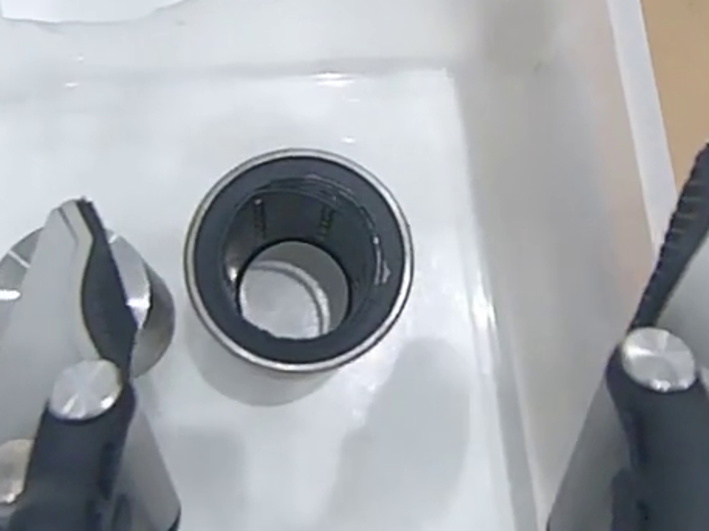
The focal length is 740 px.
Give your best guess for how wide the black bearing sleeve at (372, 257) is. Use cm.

5.1

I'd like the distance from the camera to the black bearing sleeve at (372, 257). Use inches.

6.8

